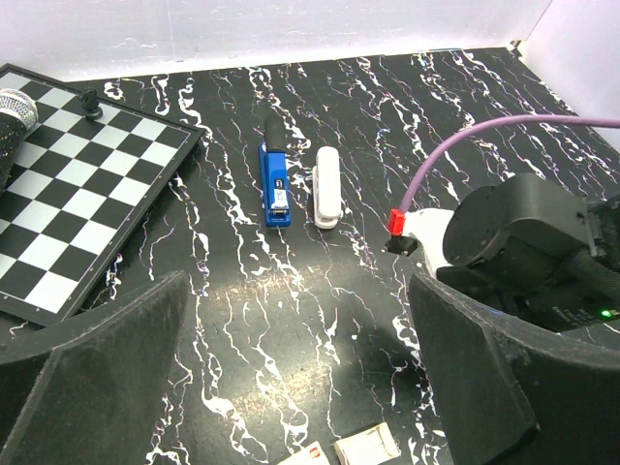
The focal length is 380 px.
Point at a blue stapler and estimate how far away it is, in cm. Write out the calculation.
Position in the image: (272, 149)
Edges: (269, 115), (278, 226)
Span in pixels = √((278 − 269)² + (226 − 115)²) = 111 px
Physical span ≈ 15.4 cm
Depth = focal length × physical span ÷ span in pixels = 380 × 15.4 ÷ 111 = 52.7 cm
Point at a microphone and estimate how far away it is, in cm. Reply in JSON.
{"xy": [17, 108], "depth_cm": 45.7}
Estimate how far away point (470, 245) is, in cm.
23.4
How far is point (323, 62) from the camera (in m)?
0.710
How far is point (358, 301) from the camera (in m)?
0.448
